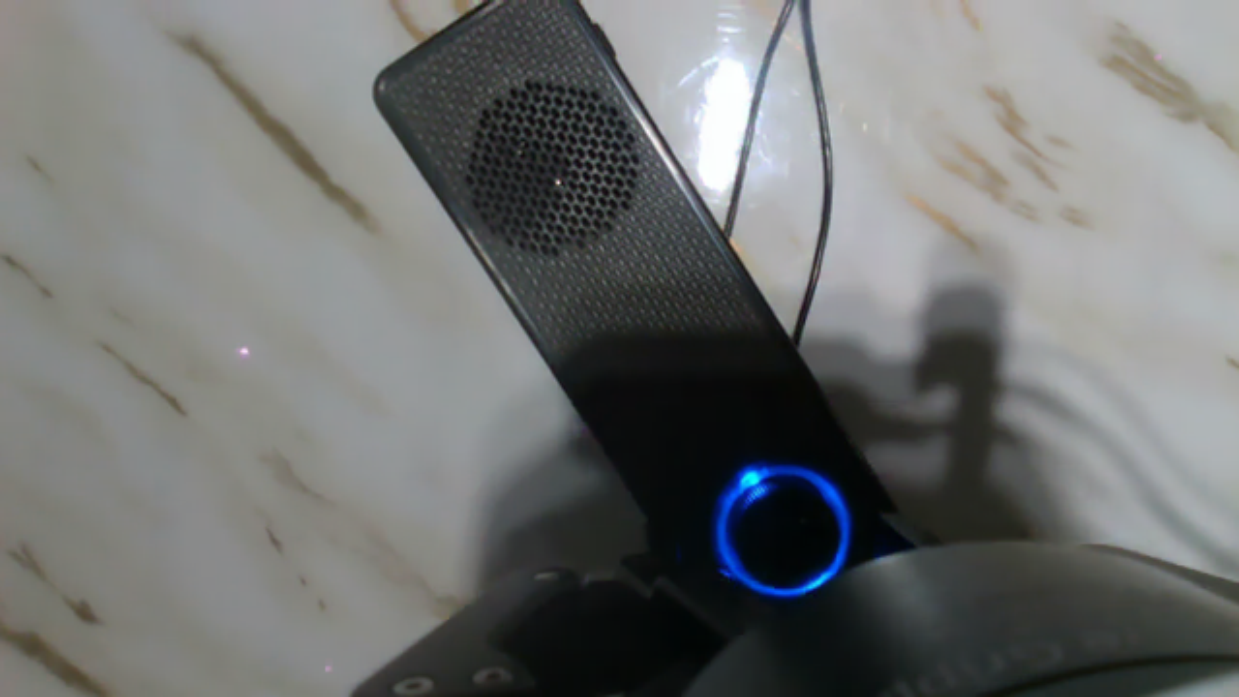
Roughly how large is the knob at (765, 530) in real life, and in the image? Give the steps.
Physical size ≈ 3.5 cm
Edges: (714, 528), (848, 535)
Apparent size = √((848 − 714)² + (535 − 528)²) = 134 px
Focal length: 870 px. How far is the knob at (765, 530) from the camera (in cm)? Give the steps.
Depth = focal length × physical size / apparent size = 870 × 3.5 / 134 = 22.7 cm
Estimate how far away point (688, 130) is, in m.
0.282
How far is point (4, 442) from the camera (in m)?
0.307
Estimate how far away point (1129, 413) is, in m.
0.284
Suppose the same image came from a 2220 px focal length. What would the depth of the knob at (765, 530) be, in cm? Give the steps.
Depth = focal length × physical size / apparent size = 2220 × 3.5 / 134 = 58.0 cm
